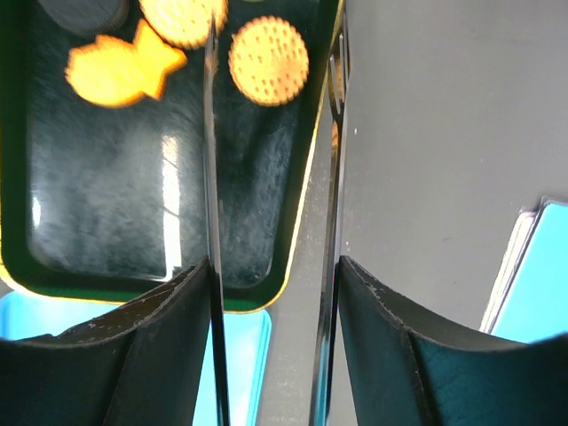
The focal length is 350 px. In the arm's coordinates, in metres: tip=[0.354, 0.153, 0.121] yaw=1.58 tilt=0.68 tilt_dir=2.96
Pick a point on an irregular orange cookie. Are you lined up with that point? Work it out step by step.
Irregular orange cookie: at (269, 61)
Going straight down, the gripper lands at: (255, 215)
Offset right in the image ≈ 0.007 m
Offset up in the image ≈ 0.099 m
Image right, in the arm's axes = (cos(yaw), sin(yaw)) = (cos(1.58), sin(1.58)) = (-0.009, 1.000)
Image up, in the arm's axes = (-sin(yaw), cos(yaw)) = (-1.000, -0.009)
Move = offset right * image right + offset up * image up = 0.007 * (-0.009, 1.000) + 0.099 * (-1.000, -0.009) = (-0.099, 0.006) m
New position = tip + move = (0.354, 0.153) + (-0.099, 0.006) = (0.255, 0.159) m
Distance to move = sqrt((-0.099)^2 + 0.006^2) = 0.099 m
Lined up (within 0.02 m)? 0.099 >= 0.02, so no
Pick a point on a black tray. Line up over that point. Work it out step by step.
Black tray: at (85, 163)
Going straight down, the gripper lands at: (255, 215)
Offset right in the image ≈ -0.108 m
Offset up in the image ≈ 0.036 m
Image right, in the arm's axes = (cos(yaw), sin(yaw)) = (cos(1.58), sin(1.58)) = (-0.009, 1.000)
Image up, in the arm's axes = (-sin(yaw), cos(yaw)) = (-1.000, -0.009)
Move = offset right * image right + offset up * image up = -0.108 * (-0.009, 1.000) + 0.036 * (-1.000, -0.009) = (-0.035, -0.108) m
New position = tip + move = (0.354, 0.153) + (-0.035, -0.108) = (0.319, 0.045) m
Distance to move = sqrt((-0.035)^2 + (-0.108)^2) = 0.114 m
Lined up before the move (within 0.02 m)? 0.114 >= 0.02, so no
